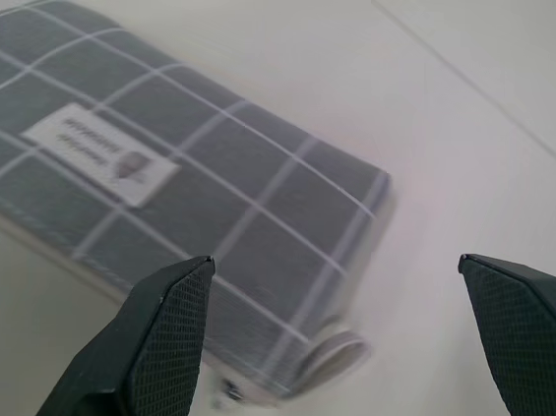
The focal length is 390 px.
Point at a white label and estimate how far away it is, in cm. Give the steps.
Position in the image: (116, 161)
Opposite edges: (49, 116), (158, 188)
Size in pixels = √((158 − 49)² + (188 − 116)²) = 131 px
True size ≈ 5.3 cm
Depth = focal length × true size / size in pixels = 390 × 5.3 / 131 = 15.8 cm
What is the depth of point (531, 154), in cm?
27.2
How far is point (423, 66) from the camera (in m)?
0.285
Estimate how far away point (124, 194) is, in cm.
14.6
